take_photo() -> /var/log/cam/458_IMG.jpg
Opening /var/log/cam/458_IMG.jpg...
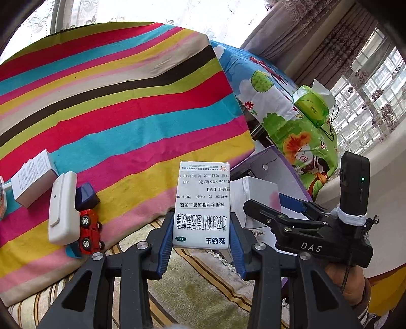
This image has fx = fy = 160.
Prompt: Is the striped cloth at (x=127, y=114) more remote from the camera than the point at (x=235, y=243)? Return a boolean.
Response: true

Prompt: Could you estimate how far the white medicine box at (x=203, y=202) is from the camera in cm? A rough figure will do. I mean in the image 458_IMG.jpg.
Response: 11 centimeters

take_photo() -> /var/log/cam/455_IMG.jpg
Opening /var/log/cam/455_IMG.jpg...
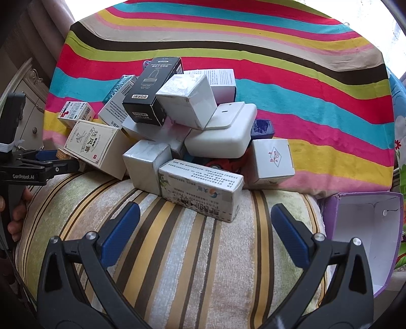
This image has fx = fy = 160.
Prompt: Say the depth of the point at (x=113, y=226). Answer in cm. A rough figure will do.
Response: 8 centimeters

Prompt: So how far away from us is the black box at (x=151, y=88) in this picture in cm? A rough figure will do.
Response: 14 centimeters

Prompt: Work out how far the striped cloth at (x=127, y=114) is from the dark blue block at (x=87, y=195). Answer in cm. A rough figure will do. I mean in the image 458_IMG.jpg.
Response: 18 centimeters

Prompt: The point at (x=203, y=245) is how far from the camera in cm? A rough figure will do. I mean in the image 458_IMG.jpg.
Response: 10 centimeters

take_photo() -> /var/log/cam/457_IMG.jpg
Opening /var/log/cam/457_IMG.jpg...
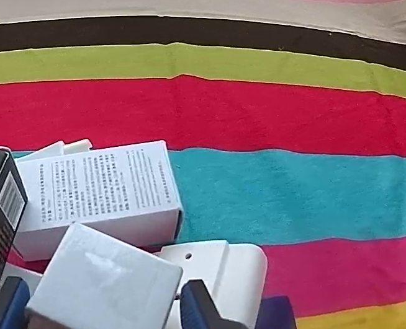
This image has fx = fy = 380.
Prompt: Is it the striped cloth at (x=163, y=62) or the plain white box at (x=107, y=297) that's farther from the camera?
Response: the striped cloth

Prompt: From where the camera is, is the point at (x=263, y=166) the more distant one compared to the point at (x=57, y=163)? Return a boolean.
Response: true

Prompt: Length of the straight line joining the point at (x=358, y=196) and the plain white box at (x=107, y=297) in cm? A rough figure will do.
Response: 19 centimeters

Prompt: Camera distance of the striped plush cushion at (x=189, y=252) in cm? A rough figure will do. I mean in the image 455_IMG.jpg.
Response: 9 centimeters

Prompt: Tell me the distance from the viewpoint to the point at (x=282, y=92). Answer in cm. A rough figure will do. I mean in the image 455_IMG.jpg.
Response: 23 centimeters

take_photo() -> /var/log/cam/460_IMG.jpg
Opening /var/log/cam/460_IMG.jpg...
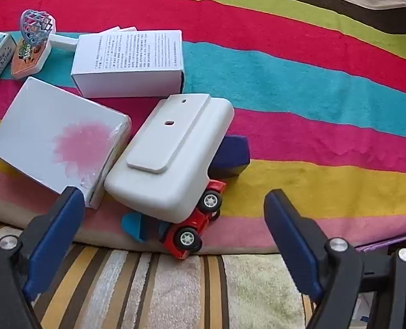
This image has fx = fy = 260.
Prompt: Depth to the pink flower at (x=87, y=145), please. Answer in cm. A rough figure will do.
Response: 15 centimeters

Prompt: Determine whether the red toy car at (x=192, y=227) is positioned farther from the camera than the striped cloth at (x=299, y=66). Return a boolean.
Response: false

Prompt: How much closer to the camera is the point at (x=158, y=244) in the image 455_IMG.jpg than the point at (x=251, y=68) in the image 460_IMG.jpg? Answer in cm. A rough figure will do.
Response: 13 centimeters

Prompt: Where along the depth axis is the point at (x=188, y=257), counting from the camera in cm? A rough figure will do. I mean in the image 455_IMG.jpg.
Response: 9 centimeters

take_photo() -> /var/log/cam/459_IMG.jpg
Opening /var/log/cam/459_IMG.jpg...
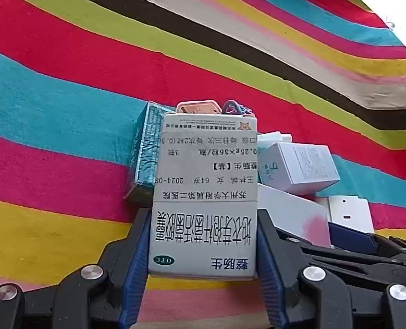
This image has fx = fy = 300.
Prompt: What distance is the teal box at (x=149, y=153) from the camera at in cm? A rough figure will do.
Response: 19 centimeters

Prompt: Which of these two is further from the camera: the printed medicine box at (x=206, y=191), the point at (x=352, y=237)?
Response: the point at (x=352, y=237)

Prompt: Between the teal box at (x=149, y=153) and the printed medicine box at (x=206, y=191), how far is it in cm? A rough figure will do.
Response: 9 centimeters

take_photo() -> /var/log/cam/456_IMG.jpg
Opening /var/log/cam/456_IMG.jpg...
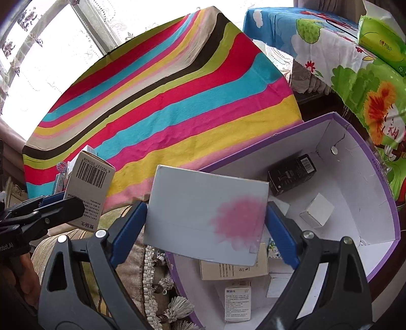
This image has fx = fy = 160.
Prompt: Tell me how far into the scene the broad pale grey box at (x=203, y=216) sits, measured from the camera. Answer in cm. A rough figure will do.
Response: 10 centimeters

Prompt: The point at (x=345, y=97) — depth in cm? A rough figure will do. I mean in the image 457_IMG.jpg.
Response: 30 centimeters

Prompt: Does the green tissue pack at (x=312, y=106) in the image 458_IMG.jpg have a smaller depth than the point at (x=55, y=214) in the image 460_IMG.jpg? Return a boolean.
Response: false

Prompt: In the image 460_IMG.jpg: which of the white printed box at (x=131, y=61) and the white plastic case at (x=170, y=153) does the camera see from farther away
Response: the white printed box

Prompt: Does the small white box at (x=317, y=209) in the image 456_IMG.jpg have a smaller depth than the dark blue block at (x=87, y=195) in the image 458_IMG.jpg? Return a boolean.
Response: false

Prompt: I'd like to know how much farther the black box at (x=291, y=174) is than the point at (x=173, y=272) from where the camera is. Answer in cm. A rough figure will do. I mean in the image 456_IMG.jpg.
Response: 9 centimeters

